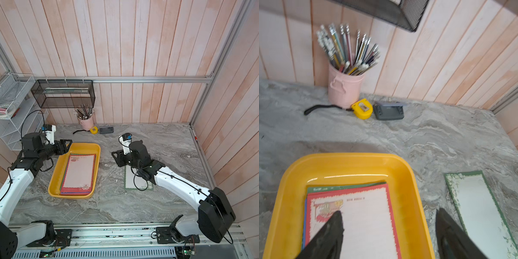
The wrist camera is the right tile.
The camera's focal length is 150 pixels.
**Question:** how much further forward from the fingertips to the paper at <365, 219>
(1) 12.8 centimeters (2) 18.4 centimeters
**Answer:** 1

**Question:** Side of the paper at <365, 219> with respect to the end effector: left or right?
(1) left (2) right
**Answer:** 1

